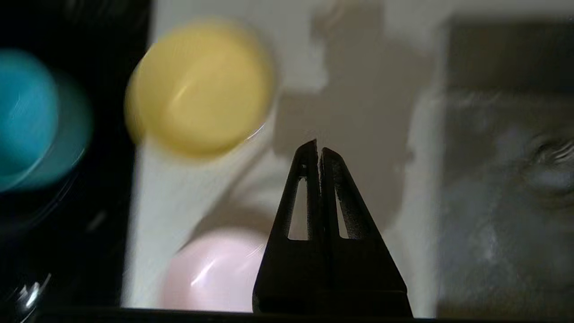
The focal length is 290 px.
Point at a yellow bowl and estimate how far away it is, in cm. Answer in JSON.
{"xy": [202, 85], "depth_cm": 29.1}
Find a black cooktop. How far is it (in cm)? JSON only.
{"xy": [63, 221], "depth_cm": 29.6}
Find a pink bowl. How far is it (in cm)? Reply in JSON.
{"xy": [214, 267], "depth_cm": 27.1}
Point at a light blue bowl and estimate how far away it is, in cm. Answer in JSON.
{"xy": [28, 92], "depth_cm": 29.6}
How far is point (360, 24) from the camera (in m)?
0.290
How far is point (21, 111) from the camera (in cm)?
30.3
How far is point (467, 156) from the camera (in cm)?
26.8
